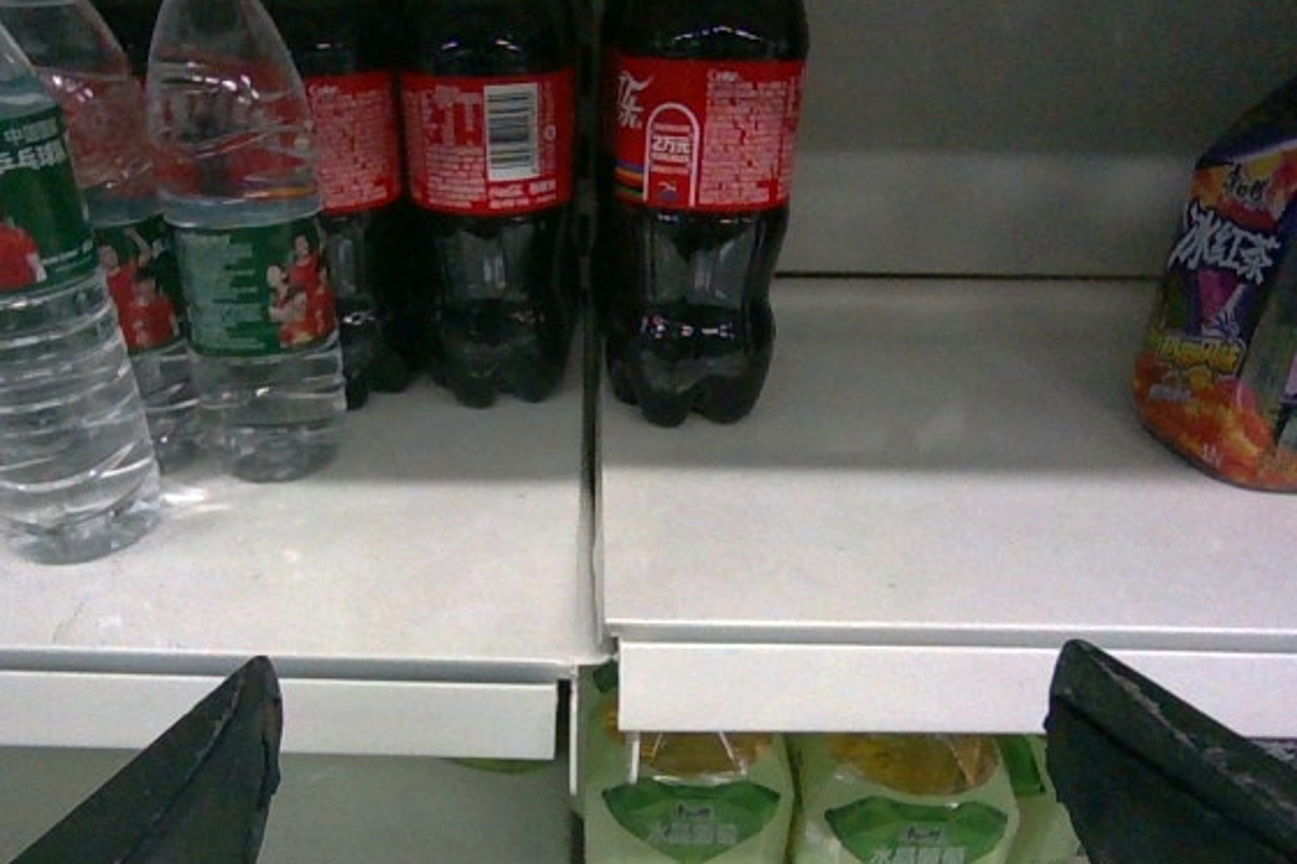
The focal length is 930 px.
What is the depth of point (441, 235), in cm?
42.6
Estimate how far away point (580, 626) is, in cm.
33.8
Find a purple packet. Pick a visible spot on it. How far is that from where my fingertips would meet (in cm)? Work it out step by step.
Where the fingertips would meet: pixel (654, 683), depth ≈ 10.1 cm
Purple packet: pixel (1228, 290), depth ≈ 37.6 cm
Forward = object depth − fingertip depth = 37.6 − 10.1 = 27.5 cm
Right of the fingertips ≈ 26.0 cm
Down from the fingertips ≈ -9.8 cm
Distance = √(forward² + right² + down²) = √(27.5² + 26.0² + (-9.8)²) = 39.1 cm
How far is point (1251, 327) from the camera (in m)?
0.370
